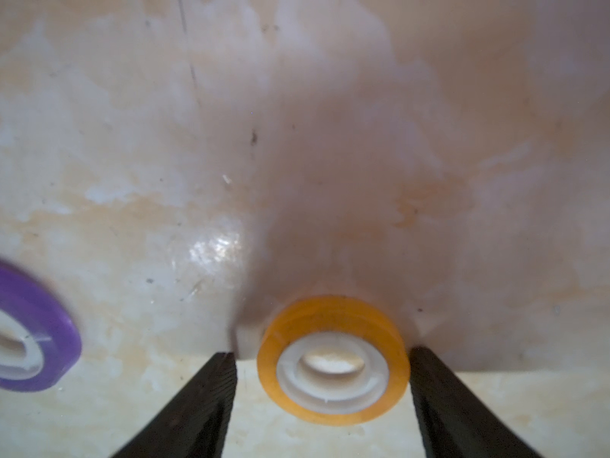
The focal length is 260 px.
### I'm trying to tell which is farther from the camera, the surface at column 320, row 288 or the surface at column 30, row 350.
surface at column 30, row 350

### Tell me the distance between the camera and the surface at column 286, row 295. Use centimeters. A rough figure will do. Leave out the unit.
9

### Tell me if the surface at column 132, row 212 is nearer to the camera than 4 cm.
no

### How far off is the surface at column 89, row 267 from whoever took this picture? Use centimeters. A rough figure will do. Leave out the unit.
10

